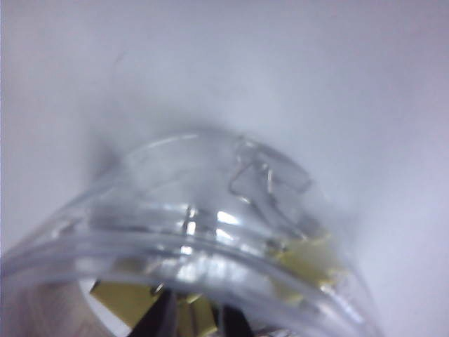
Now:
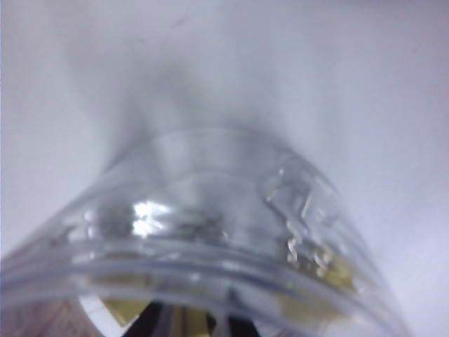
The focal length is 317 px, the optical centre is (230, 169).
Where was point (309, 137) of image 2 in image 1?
[266, 125]
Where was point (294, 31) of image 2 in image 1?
[219, 33]
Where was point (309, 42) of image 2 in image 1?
[236, 39]
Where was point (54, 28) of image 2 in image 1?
[25, 91]
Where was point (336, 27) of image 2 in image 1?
[255, 19]
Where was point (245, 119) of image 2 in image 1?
[204, 124]
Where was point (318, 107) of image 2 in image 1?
[264, 95]
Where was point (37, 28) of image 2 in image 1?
[12, 95]
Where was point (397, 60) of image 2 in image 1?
[322, 30]
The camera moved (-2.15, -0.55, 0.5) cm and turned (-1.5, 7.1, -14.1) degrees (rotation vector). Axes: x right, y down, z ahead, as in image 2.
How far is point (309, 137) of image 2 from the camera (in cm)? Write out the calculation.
In image 1: (266, 125)
Lens distortion: small
With the camera's turn undone = (266, 125) rotated by (1.5, -7.1, 14.1) degrees = (238, 122)
Parallax in x = 238 − 309 = -71 px
Pixels from centre = 238 − 230 = 8 px
Depth = (focal length × move right − pixels from centre × move ahead) ÷ parallax = (317 × (-2.15) − 8 × 0.5) ÷ (-71) = (-681.55 − 4) ÷ (-71) = -685.55 ÷ (-71) = 9.7 cm
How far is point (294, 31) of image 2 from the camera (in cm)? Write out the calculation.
In image 1: (219, 33)
Lens distortion: small
With the camera's turn undone = (219, 33) rotated by (1.5, -7.1, 14.1) degrees = (215, 19)
Parallax in x = 215 − 294 = -79 px
Pixels from centre = 215 − 230 = -15 px
Depth = (focal length × move right − pixels from centre × move ahead) ÷ parallax = (317 × (-2.15) − (-15) × 0.5) ÷ (-79) = (-681.55 − (-7.5)) ÷ (-79) = -674.05 ÷ (-79) = 8.5 cm
